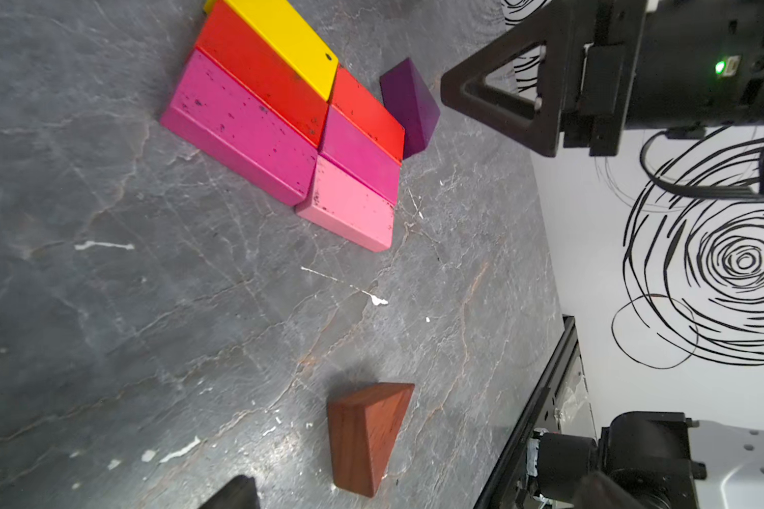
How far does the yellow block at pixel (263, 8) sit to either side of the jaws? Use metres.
left: 0.071
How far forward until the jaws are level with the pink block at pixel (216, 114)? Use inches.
3.6
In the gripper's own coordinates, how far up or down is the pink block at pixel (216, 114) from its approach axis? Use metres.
up: 0.087
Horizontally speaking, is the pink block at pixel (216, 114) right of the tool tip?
Nope
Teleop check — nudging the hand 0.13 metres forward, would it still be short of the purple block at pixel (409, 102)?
Yep
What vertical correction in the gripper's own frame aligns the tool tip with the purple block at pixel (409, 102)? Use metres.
up: 0.093
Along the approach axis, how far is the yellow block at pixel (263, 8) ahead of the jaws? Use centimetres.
13.8
